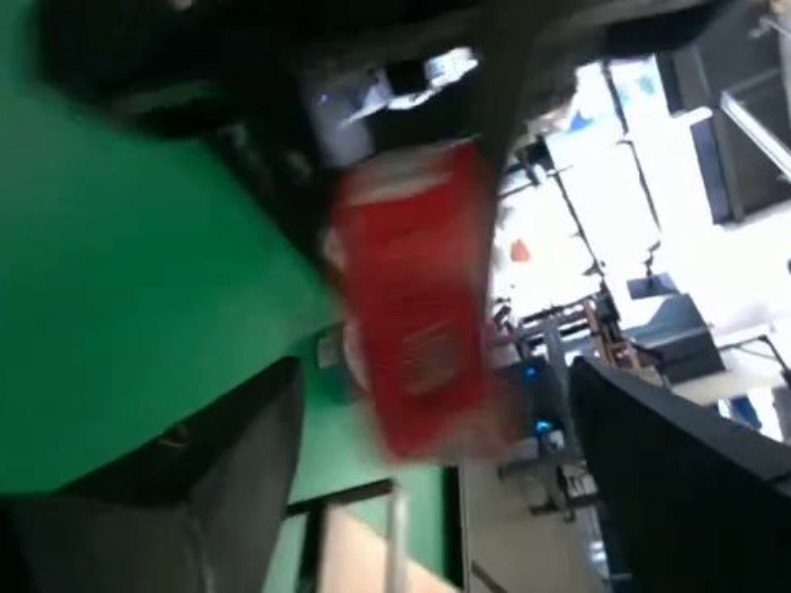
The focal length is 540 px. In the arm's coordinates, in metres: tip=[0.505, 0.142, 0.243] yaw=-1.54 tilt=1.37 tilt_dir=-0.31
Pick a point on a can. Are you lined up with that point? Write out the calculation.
Can: pixel (411, 322)
Going straight down, the gripper lands at: (429, 392)
Gap right in the image ≈ -0.011 m
Gap up in the image ≈ 0.010 m
Image right, in the arm's axes = (cos(yaw), sin(yaw)) = (cos(-1.54), sin(-1.54)) = (0.031, -1.000)
Image up, in the arm's axes = (-sin(yaw), cos(yaw)) = (1.000, 0.031)
Move = gap right × image right + gap up × image up = -0.011 × (0.031, -1.000) + 0.010 × (1.000, 0.031) = (0.010, 0.011) m
Goal = tip + move = (0.505, 0.142) + (0.010, 0.011) = (0.515, 0.153) m
Length of the move = √(0.010² + 0.011²) = 0.015 m
Lined up (within 0.02 m)? 0.015 < 0.02, so yes
